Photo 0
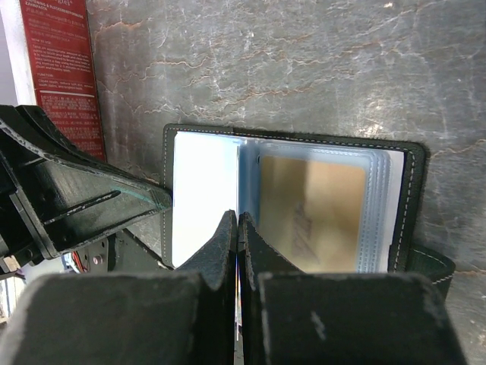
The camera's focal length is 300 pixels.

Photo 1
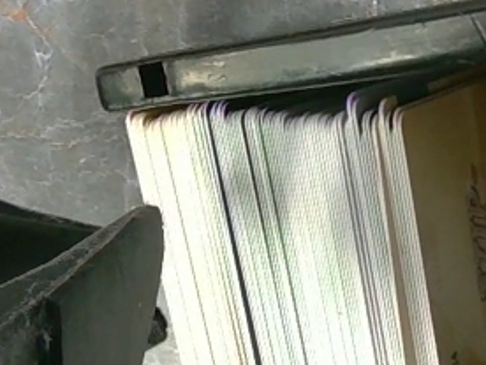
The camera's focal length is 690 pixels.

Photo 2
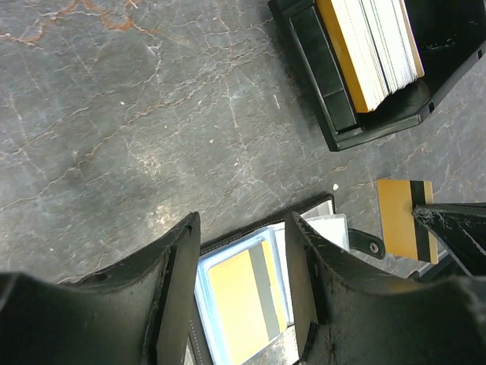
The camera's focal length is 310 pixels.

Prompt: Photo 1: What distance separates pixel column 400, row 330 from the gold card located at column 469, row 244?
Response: roughly 2.6 cm

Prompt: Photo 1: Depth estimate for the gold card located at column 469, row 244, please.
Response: roughly 15.2 cm

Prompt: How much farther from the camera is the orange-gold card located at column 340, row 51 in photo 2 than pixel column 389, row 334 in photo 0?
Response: 17.9 cm

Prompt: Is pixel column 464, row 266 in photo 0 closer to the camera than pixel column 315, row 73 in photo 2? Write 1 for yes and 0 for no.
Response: 1

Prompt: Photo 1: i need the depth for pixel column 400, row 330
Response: roughly 14.6 cm

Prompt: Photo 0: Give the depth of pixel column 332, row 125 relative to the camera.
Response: roughly 14.2 cm

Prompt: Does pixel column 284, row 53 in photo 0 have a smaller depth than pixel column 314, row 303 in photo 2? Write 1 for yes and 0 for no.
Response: 0

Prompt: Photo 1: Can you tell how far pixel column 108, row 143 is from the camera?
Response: roughly 27.1 cm

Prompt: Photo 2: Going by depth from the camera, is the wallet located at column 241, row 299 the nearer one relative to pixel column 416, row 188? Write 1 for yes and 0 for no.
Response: 1

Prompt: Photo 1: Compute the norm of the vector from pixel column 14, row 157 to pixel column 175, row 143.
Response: roughly 15.7 cm

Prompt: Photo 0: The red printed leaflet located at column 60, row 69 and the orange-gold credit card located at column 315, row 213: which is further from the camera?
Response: the red printed leaflet

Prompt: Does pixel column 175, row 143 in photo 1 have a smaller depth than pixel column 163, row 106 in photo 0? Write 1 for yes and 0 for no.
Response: 1

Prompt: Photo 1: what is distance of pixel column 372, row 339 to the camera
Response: roughly 15.4 cm

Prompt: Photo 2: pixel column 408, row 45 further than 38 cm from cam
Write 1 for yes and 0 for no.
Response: 0

